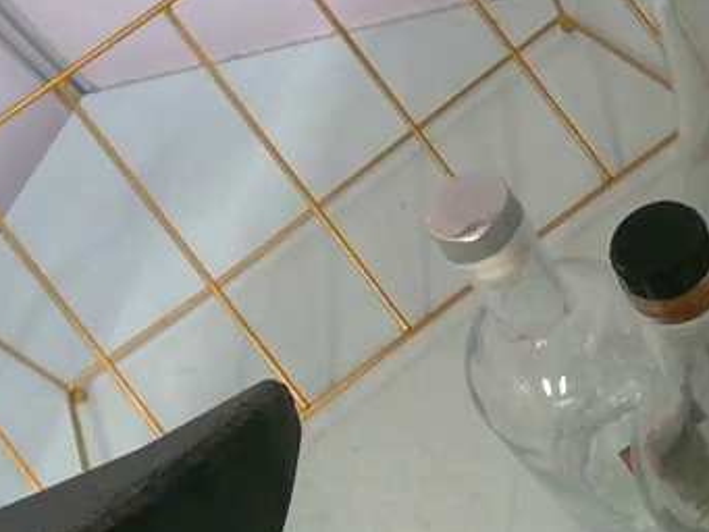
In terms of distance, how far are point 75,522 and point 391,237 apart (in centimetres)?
60.9

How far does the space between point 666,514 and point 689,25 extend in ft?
0.550

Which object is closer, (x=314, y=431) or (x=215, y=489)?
(x=215, y=489)

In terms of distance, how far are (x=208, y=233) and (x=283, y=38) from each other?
0.274 m

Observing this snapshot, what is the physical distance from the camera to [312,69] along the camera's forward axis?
921 mm

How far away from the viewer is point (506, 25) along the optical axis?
795 mm

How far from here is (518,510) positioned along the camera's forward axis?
1.631 ft

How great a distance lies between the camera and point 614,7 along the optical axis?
73.5 cm

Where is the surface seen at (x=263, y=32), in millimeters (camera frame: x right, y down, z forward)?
(-91, -247, 992)

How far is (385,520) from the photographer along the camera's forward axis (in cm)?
54.2

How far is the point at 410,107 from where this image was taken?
2.597ft

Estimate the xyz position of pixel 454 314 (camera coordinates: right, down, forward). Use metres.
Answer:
(0.070, 0.034, 0.616)

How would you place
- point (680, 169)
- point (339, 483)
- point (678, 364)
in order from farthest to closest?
point (339, 483) > point (680, 169) > point (678, 364)

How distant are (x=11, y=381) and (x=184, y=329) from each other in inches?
7.13

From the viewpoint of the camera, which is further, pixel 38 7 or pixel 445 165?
pixel 38 7

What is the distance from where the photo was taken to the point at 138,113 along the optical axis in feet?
3.434

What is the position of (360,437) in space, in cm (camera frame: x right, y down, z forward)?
(0.6, 11.2, 59.3)

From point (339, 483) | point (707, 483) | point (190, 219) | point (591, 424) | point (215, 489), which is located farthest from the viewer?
point (190, 219)

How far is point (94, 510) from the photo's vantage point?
98 mm

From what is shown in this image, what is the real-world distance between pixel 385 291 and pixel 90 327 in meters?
0.300

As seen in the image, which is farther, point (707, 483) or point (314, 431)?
point (314, 431)

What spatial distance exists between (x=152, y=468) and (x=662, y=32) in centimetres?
22.7

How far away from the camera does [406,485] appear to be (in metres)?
0.550
